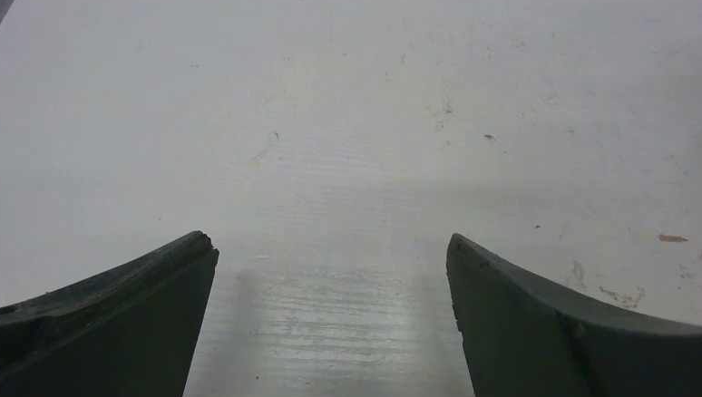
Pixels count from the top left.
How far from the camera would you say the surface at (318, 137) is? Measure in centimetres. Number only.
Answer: 21.8
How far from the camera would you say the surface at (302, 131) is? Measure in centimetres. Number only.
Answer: 21.9
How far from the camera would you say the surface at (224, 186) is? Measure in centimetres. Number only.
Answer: 20.4
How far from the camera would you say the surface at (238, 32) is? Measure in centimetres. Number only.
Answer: 25.2
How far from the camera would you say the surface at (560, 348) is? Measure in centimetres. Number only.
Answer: 7.6
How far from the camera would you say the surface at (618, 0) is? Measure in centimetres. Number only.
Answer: 26.7
